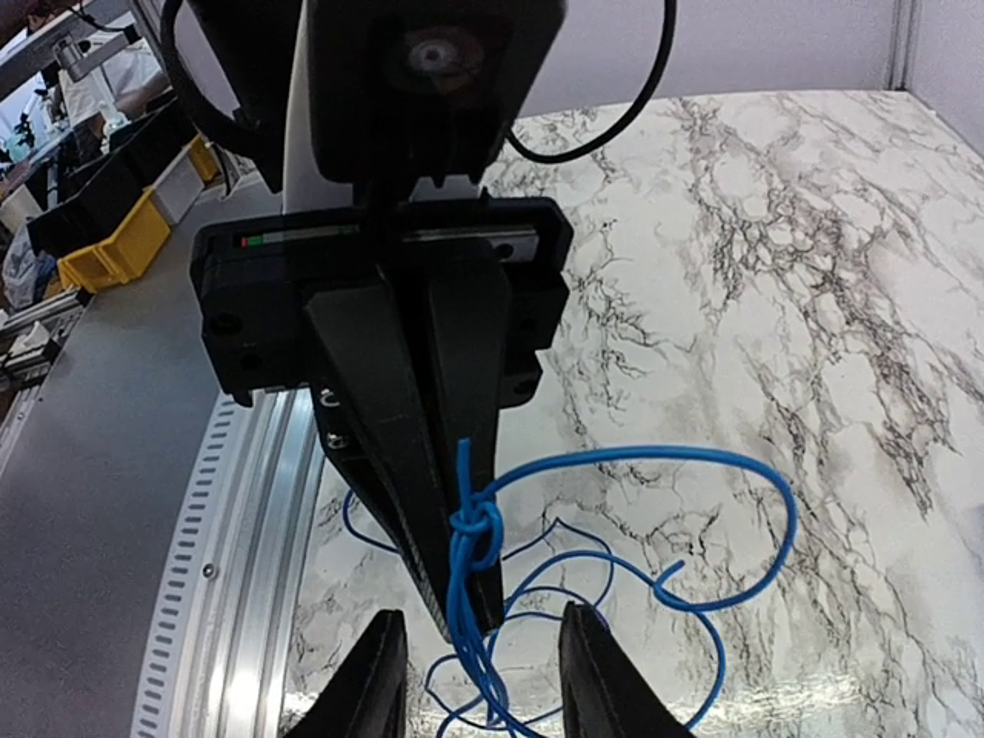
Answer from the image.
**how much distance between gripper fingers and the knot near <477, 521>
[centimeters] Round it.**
Roughly 2 cm.

